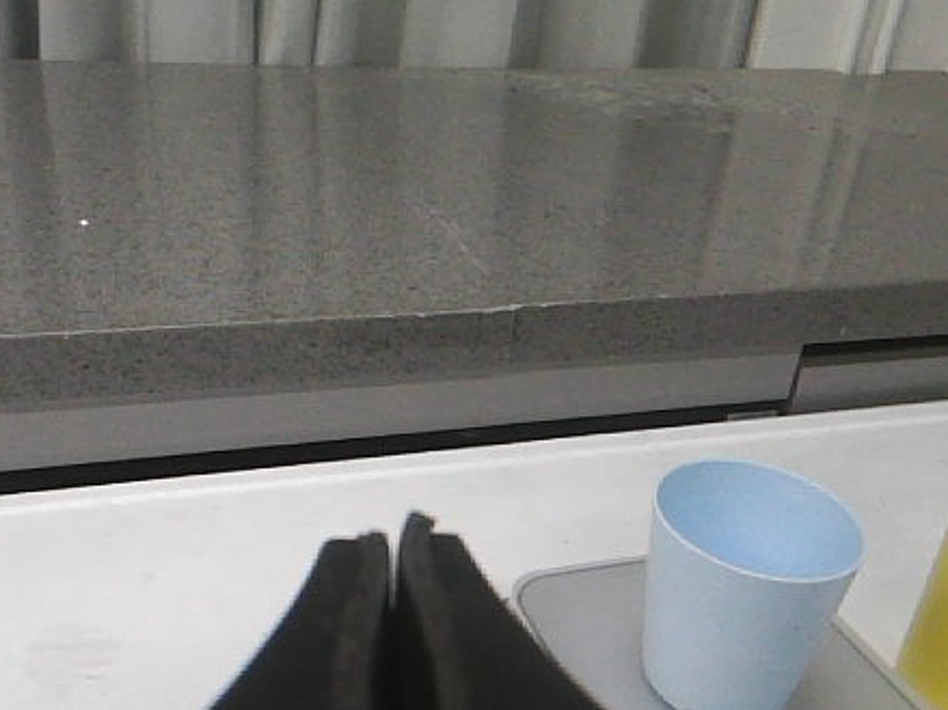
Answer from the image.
Find the depth of the cup.
about 412 mm

What's the end-to-end length of the cup?
about 99 mm

